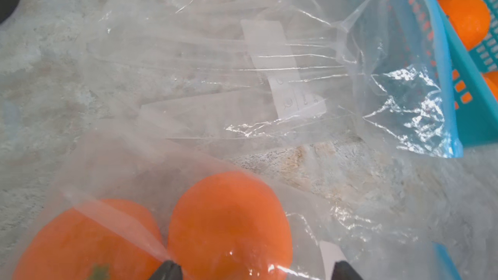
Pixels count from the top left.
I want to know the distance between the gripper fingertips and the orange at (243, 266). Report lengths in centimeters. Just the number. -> 5.2
